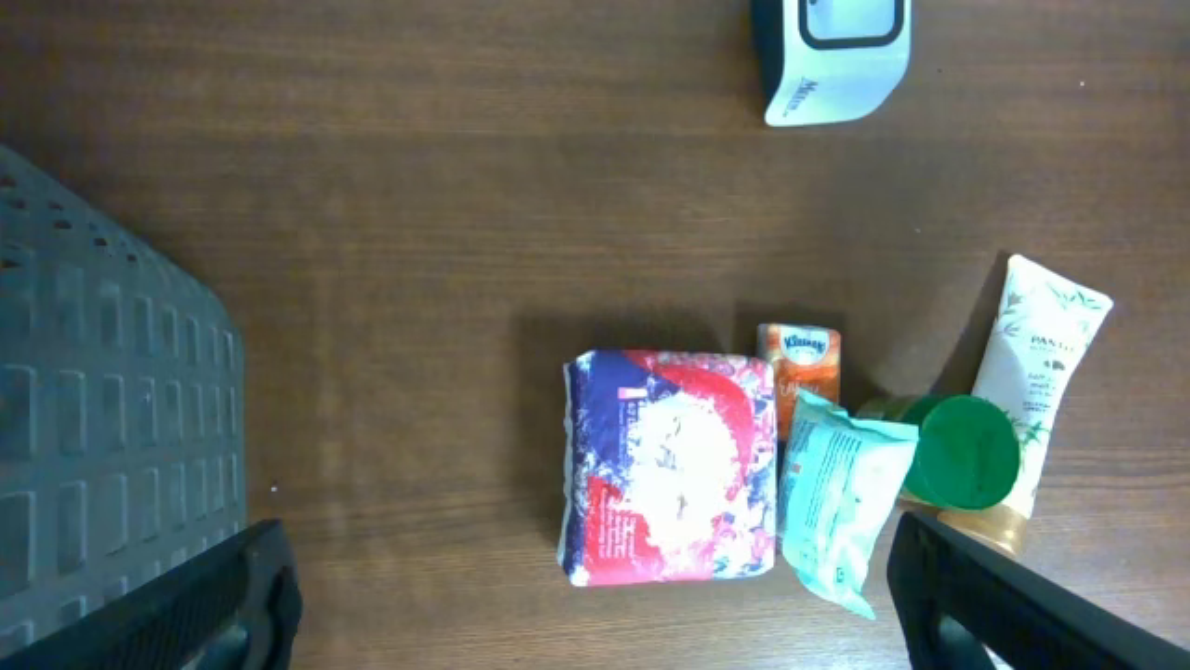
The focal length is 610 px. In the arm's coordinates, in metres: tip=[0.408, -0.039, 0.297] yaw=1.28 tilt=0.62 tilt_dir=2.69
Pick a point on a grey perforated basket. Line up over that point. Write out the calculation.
Grey perforated basket: pixel (121, 352)
Where the gripper would land: (541, 458)
Gap right in the image: about -0.176 m
Gap up in the image: about 0.048 m
Image right, in the arm's axes = (cos(yaw), sin(yaw)) = (cos(1.28), sin(1.28)) = (0.287, 0.958)
Image up, in the arm's axes = (-sin(yaw), cos(yaw)) = (-0.958, 0.287)
Move = gap right * image right + gap up * image up = -0.176 * (0.287, 0.958) + 0.048 * (-0.958, 0.287) = (-0.096, -0.155) m
Goal = tip + move = (0.408, -0.039) + (-0.096, -0.155) = (0.312, -0.194) m
Distance to move = sqrt((-0.096)^2 + (-0.155)^2) = 0.182 m
Lined up before moving (within 0.02 m)? 0.182 >= 0.02, so no
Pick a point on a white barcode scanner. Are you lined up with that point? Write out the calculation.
White barcode scanner: pixel (832, 43)
Where the gripper would land: (541, 458)
Gap right in the image: about 0.179 m
Gap up in the image: about 0.266 m
Image right, in the arm's axes = (cos(yaw), sin(yaw)) = (cos(1.28), sin(1.28)) = (0.287, 0.958)
Image up, in the arm's axes = (-sin(yaw), cos(yaw)) = (-0.958, 0.287)
Move = gap right * image right + gap up * image up = 0.179 * (0.287, 0.958) + 0.266 * (-0.958, 0.287) = (-0.203, 0.248) m
Goal = tip + move = (0.408, -0.039) + (-0.203, 0.248) = (0.205, 0.209) m
Distance to move = sqrt((-0.203)^2 + 0.248^2) = 0.320 m
Lined up (within 0.02 m)? 0.320 >= 0.02, so no
